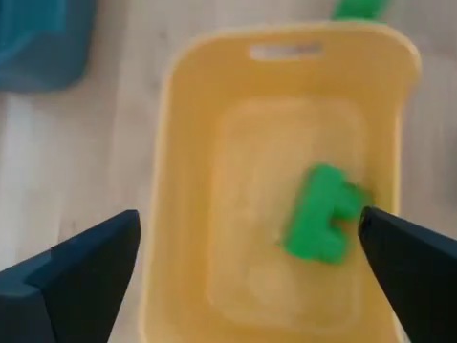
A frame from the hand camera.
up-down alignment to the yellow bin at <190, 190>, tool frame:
down 3 cm
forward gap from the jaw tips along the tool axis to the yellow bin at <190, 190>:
10 cm
